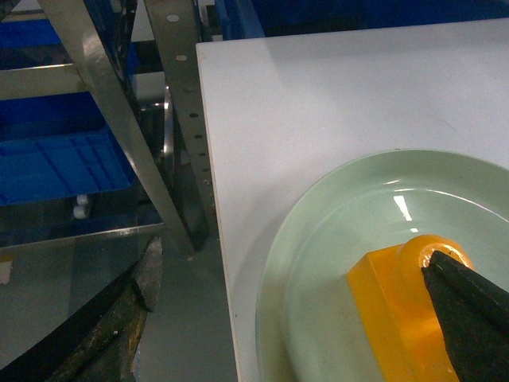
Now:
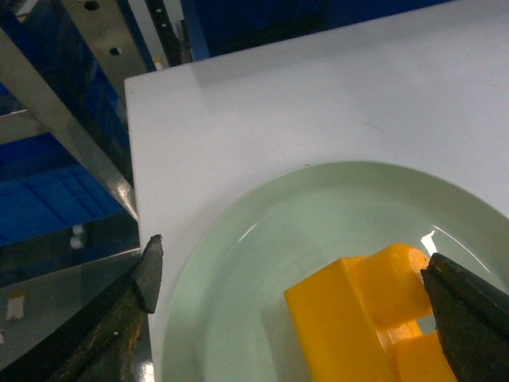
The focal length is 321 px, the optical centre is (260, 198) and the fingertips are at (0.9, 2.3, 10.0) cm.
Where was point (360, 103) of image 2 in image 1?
[434, 97]
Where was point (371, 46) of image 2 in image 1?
[442, 47]
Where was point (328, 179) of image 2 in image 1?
[406, 166]
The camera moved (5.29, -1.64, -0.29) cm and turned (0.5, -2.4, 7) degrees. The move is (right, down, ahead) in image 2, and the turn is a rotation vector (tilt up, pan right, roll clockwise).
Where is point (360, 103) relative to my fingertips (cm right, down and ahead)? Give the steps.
Same point in image 1: (434, 97)
Lens distortion: small
With the camera's turn undone = (434, 97) rotated by (-0.5, 2.4, -7) degrees = (437, 76)
Disparity in x = 437 − 360 = 77 px
Pixels from centre = 437 − 260 = 177 px
Depth = (focal length × move right − pixels from centre × move ahead) / disparity = (321 × 5.29 − 177 × (-0.29)) / 77 = (1698.09 − (-51.33)) / 77 = 1749.42 / 77 = 22.7 cm
Right of the camera = (x − centre x) × depth / focal length = (360 − 260) × 22.7 / 321 = 7.1 cm
Down from the camera = (y − centre y) × depth / focal length = (103 − 198) × 22.7 / 321 = -6.7 cm
From the fingertips = (right, down, depth) − fingertips = (7.1, -6.7, 22.7) − (0.9, 2.3, 10.0) = (6.2, -9.0, 12.7) cm
Is that point where the fingertips would close? no
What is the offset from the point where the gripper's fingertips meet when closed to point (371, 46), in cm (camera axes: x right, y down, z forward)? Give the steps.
Same point in image 1: (442, 47)
Lens distortion: small
With the camera's turn undone = (442, 47) rotated by (-0.5, 2.4, -7) degrees = (439, 25)
Disparity in x = 439 − 371 = 68 px
Pixels from centre = 439 − 260 = 179 px
Depth = (focal length × move right − pixels from centre × move ahead) / disparity = (321 × 5.29 − 179 × (-0.29)) / 68 = (1698.09 − (-51.91)) / 68 = 1750 / 68 = 25.7 cm
Right of the camera ≈ 9.0 cm
Down from the camera ≈ -12.4 cm
From the fingertips = (right, down, depth) − fingertips = (9.0, -12.4, 25.7) − (0.9, 2.3, 10.0) = (8.1, -14.7, 15.7) cm
Is that point where the fingertips would close? no
